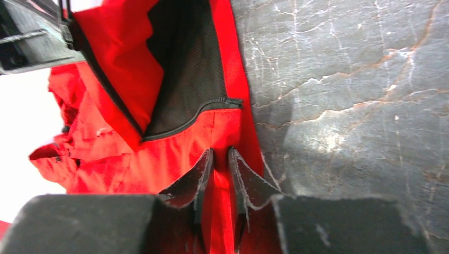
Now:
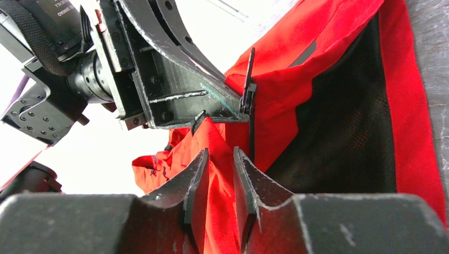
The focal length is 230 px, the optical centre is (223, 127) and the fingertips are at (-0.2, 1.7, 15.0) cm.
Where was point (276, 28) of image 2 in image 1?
out of view
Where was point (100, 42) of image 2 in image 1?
out of view
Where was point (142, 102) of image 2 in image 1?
out of view
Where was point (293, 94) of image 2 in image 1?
[133, 31]
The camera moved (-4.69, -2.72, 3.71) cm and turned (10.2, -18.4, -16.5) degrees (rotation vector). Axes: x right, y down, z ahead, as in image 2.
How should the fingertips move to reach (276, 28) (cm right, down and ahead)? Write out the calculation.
In image 1: out of view, so can't triangulate
Estimated depth: about 34.1 cm
Right of the camera = (x - centre x) * depth / focal length = (276 - 223) * 34.1 / 230 = 7.9 cm
Down from the camera = (y - centre y) * depth / focal length = (28 - 127) * 34.1 / 230 = -14.7 cm
From the fingertips = (right, down, depth) - fingertips = (7.9, -14.7, 34.1) - (-0.2, 1.7, 15.0) = (8.1, -16.4, 19.1) cm
Is that point where the fingertips would close? no
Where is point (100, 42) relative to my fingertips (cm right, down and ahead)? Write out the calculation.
In image 1: out of view, so can't triangulate
Estimated depth: about 16.5 cm
Right of the camera = (x - centre x) * depth / focal length = (100 - 223) * 16.5 / 230 = -8.8 cm
Down from the camera = (y - centre y) * depth / focal length = (42 - 127) * 16.5 / 230 = -6.1 cm
From the fingertips = (right, down, depth) - fingertips = (-8.8, -6.1, 16.5) - (-0.2, 1.7, 15.0) = (-8.6, -7.8, 1.5) cm
Is that point where the fingertips would close? no
